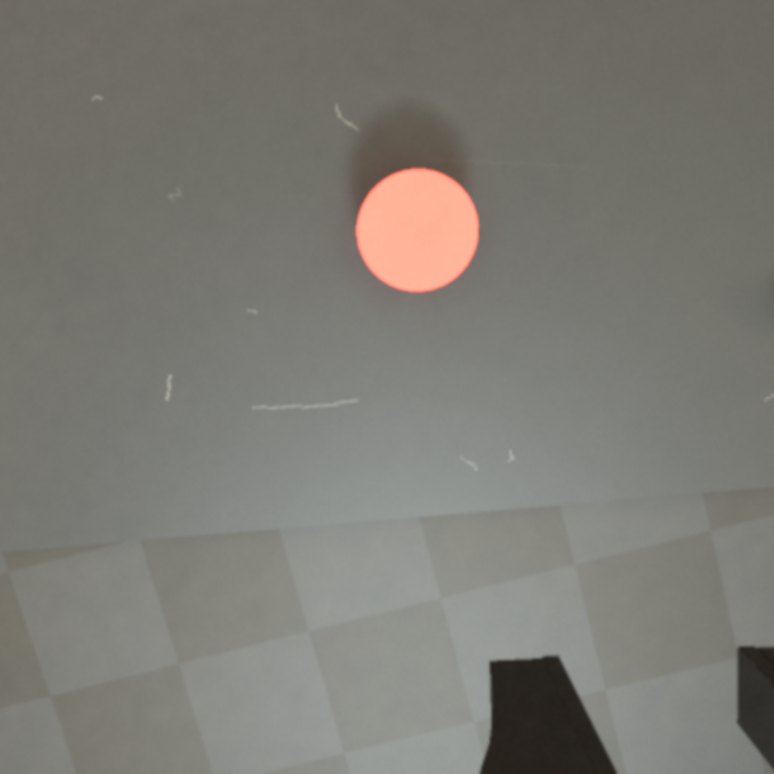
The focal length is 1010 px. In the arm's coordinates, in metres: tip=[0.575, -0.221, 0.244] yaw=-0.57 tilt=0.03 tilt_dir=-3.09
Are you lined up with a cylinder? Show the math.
Cylinder: at (416, 231)
Where the gripper would land: (452, 357)
Error right in the image ≈ -0.011 m
Error up in the image ≈ 0.044 m
Image right, in the arm's axes = (cos(yaw), sin(yaw)) = (cos(-0.57), sin(-0.57)) = (0.842, -0.540)
Image up, in the arm's axes = (-sin(yaw), cos(yaw)) = (0.540, 0.842)
Move = error right × image right + error up × image up = -0.011 × (0.842, -0.540) + 0.044 × (0.540, 0.842) = (0.014, 0.043) m
Goal = tip + move = (0.575, -0.221) + (0.014, 0.043) = (0.589, -0.178) m
Length of the move = √(0.014² + 0.043²) = 0.045 m
Lined up (within 0.02 m)? 0.045 ≥ 0.02, so no
